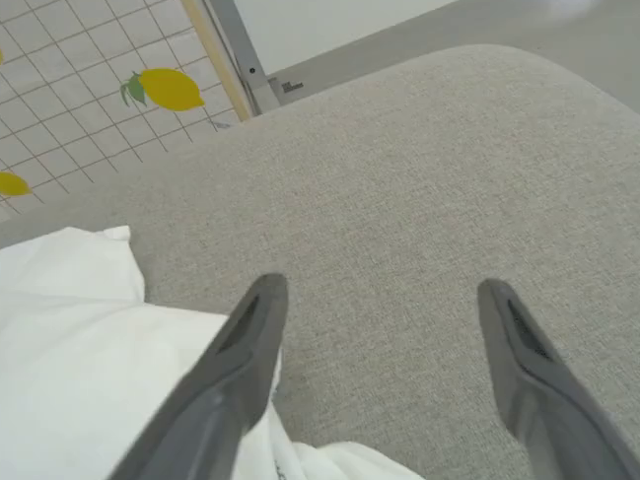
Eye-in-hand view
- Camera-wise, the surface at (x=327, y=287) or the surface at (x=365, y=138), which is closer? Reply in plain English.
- The surface at (x=327, y=287), I think.
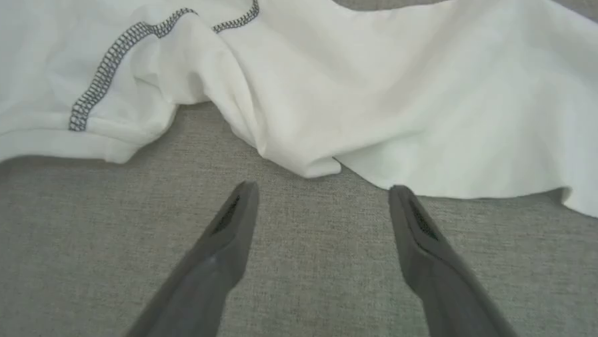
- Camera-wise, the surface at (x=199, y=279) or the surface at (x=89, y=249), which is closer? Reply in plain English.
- The surface at (x=199, y=279), I think.
